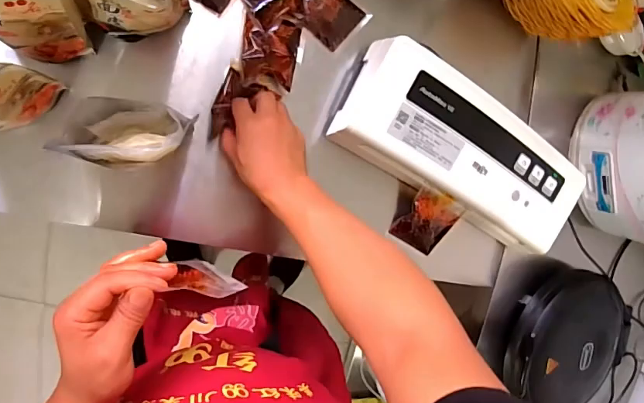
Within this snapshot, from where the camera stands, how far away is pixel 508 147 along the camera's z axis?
610mm

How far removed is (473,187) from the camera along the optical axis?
2.040 feet

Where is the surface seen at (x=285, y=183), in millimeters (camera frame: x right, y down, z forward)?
(-39, -19, 505)

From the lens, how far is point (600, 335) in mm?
760

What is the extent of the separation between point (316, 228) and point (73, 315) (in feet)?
0.804

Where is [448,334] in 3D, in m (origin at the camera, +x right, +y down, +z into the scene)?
(0.100, 0.100, 0.348)

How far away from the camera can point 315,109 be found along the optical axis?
65.5 centimetres

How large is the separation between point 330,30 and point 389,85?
0.427ft

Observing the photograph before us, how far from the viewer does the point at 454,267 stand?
2.740ft

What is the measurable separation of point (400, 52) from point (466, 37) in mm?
289

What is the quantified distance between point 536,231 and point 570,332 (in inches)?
8.95

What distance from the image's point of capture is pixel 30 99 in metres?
0.448

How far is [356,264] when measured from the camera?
42.7 centimetres

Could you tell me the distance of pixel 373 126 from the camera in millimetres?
573

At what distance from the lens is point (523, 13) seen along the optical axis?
650mm

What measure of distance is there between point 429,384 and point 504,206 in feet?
1.303

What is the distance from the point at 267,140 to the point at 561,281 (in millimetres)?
550

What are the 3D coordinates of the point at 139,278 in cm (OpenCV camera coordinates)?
(-13.2, 5.5, 32.4)
